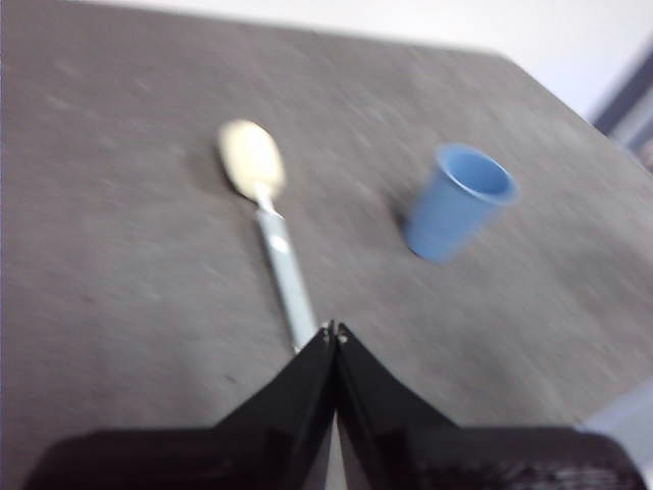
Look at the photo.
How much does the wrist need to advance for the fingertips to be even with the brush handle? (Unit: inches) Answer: 9.9 inches
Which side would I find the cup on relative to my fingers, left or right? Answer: right
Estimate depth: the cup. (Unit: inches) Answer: 18.0 inches
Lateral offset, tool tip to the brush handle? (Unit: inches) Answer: left by 1.4 inches
